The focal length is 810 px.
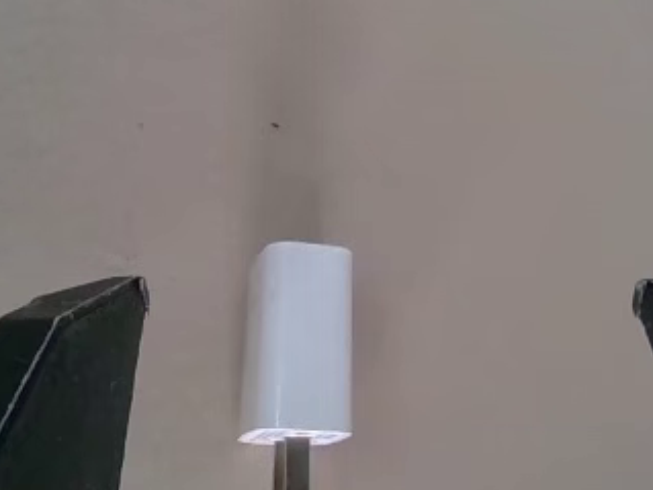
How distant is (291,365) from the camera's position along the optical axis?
0.621 feet

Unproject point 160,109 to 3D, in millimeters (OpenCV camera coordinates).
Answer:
(-48, -39, 234)

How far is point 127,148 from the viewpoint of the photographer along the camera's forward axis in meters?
0.23

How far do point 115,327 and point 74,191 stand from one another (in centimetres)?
13.5

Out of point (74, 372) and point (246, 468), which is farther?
point (246, 468)

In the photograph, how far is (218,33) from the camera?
9.74 inches

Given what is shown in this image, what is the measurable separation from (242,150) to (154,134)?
0.084 feet

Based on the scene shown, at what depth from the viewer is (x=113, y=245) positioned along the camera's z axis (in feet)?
0.72

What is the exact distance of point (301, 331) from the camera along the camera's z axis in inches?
7.58

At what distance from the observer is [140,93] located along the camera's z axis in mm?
234

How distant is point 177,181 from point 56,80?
0.04m

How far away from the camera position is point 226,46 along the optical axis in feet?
0.81

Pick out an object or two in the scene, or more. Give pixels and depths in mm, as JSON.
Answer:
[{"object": "charger", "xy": [299, 374], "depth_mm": 190}]

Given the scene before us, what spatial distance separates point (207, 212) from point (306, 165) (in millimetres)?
33

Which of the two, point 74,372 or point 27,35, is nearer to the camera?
point 74,372

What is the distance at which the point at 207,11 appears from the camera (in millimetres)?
249

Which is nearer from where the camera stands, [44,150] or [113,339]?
[113,339]

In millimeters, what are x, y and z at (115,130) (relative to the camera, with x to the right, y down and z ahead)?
(-60, -33, 228)
